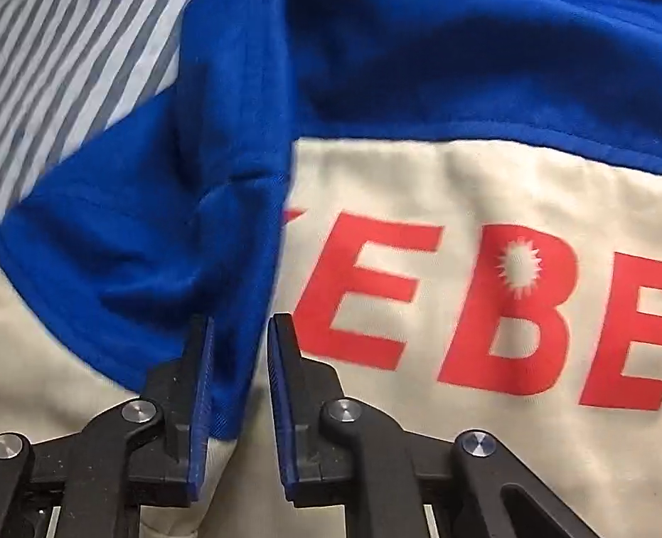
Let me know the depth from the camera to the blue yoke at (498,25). 5.7 in
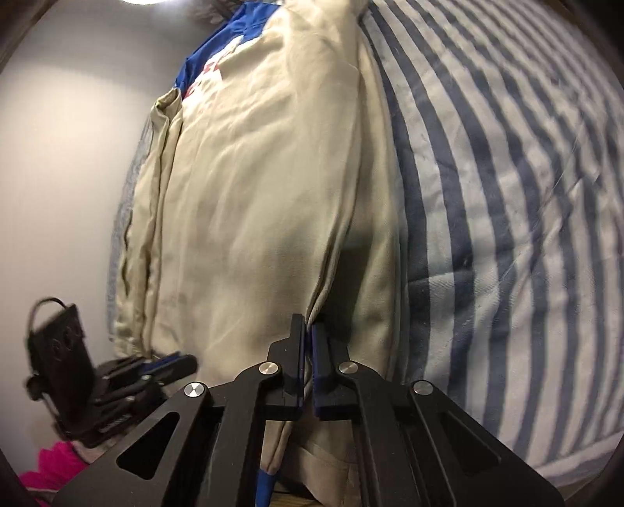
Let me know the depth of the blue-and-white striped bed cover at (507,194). 2.7 in
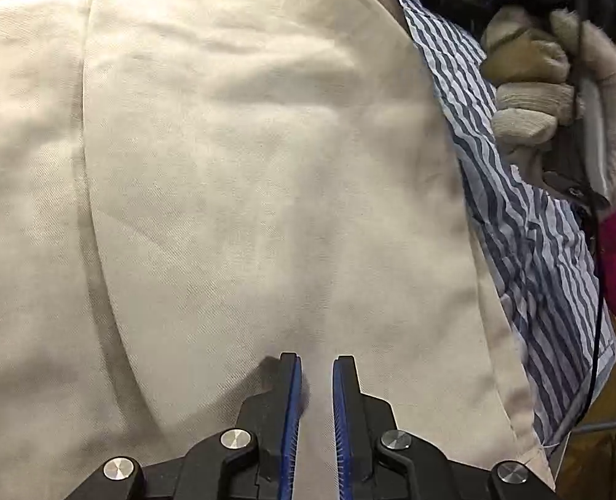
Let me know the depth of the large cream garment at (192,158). 5.5 in
